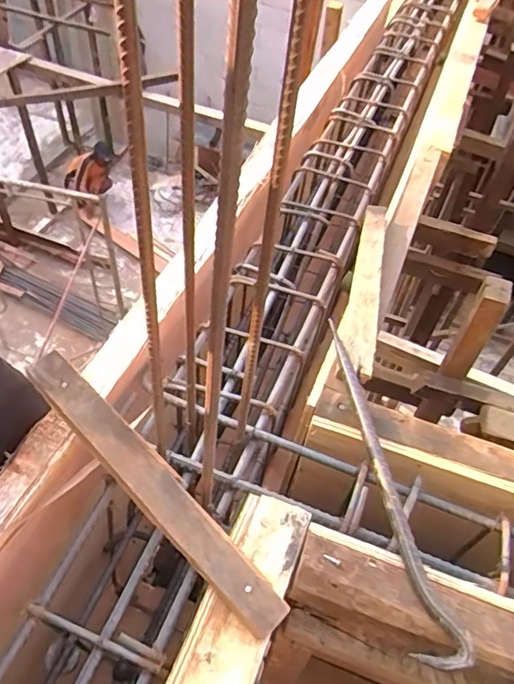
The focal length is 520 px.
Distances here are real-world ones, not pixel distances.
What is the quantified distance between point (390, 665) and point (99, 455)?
0.359 m

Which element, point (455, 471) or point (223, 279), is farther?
point (455, 471)

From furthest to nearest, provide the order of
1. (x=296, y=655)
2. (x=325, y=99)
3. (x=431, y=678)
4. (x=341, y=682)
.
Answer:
(x=325, y=99) → (x=341, y=682) → (x=296, y=655) → (x=431, y=678)

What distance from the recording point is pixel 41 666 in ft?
1.990

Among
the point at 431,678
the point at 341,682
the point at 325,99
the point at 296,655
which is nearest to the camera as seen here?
the point at 431,678

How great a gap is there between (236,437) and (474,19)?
1500mm

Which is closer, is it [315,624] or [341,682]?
[315,624]

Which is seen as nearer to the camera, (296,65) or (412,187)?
(296,65)

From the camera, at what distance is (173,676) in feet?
1.435

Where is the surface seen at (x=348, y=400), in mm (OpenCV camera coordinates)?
(107, 68, 615)

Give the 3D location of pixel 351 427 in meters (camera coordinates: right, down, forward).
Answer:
(0.107, 0.097, 0.594)

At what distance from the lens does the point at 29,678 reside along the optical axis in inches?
23.60

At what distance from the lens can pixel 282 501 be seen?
53.4 cm

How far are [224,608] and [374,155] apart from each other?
2.784 feet

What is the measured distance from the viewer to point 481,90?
97.65 inches

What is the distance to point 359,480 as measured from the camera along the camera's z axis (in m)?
0.566

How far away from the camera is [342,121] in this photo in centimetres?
107.7

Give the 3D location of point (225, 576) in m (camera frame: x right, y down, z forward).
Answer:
(-0.027, 0.205, 0.457)

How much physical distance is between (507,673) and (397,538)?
0.450 feet

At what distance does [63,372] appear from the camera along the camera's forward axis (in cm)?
53.8

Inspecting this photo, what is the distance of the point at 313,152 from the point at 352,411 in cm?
56.8

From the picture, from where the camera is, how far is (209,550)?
46.8 cm

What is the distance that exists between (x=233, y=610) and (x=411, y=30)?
1.529 meters
